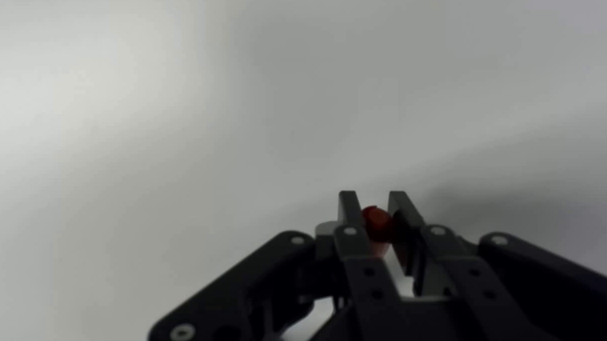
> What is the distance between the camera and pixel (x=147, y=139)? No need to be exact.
0.24 metres
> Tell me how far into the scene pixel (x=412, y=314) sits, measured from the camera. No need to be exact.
0.09 metres
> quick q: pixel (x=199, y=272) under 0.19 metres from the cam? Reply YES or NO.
NO
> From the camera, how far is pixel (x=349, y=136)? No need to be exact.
0.23 metres
